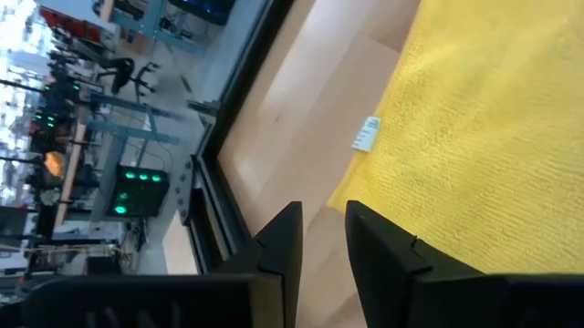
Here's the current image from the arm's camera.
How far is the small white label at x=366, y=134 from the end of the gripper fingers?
8 cm
